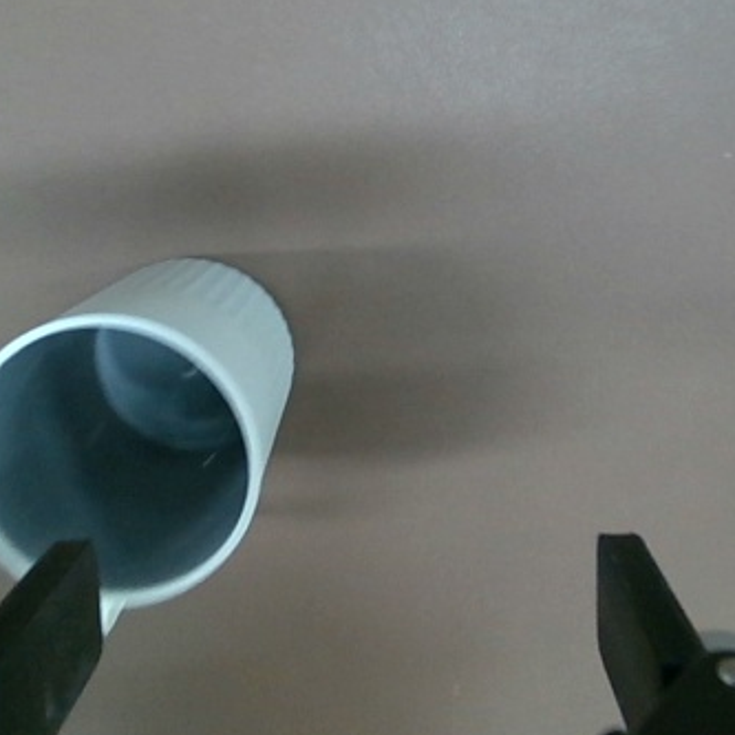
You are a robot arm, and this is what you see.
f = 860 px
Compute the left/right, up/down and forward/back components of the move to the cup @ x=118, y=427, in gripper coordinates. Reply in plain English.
It's 3.7 in left, 1.1 in down and 6.0 in forward.

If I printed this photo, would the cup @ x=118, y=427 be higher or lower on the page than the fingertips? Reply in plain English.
In the photo, the cup @ x=118, y=427 appears higher than the fingertips.

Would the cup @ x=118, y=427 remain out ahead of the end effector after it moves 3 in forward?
yes

